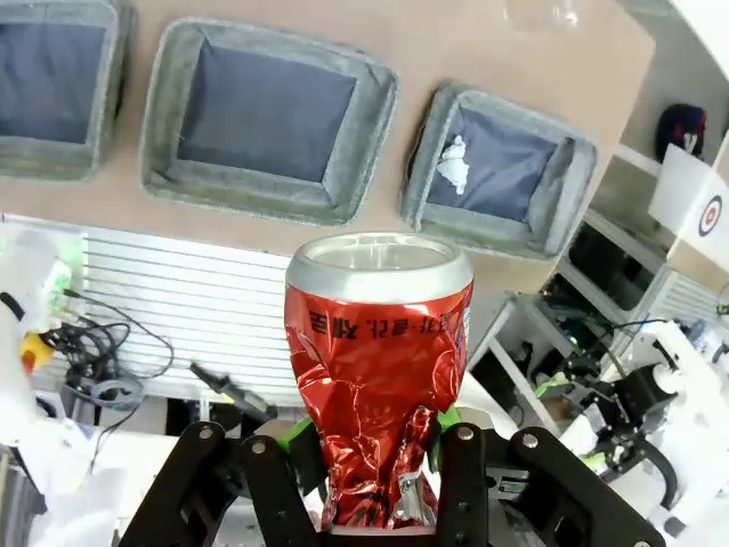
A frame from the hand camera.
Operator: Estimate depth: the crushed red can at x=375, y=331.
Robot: 10.3 cm.
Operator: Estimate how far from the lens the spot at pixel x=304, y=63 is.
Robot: 47.8 cm.
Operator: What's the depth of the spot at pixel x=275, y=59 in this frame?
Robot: 46.6 cm.
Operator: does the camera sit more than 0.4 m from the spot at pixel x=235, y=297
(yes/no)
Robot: Yes.
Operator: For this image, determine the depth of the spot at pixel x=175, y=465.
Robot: 9.2 cm.
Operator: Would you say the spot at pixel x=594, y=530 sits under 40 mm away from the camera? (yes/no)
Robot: No.
